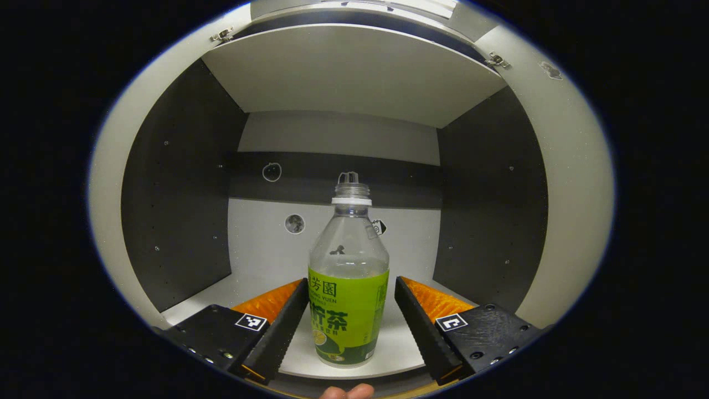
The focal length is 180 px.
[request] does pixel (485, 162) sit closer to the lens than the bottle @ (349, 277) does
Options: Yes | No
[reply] No
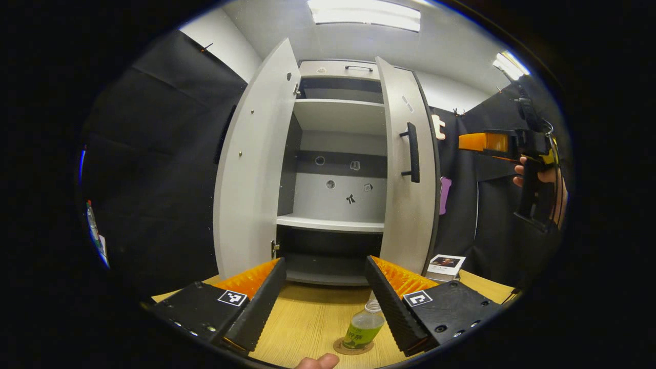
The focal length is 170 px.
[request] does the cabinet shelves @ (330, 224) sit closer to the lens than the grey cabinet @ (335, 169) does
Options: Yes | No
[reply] Yes
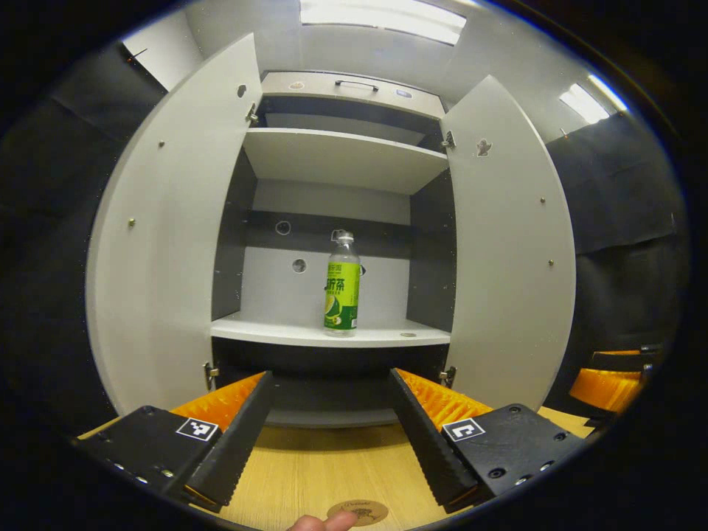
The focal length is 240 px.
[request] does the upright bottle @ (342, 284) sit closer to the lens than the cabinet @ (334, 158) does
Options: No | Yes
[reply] Yes
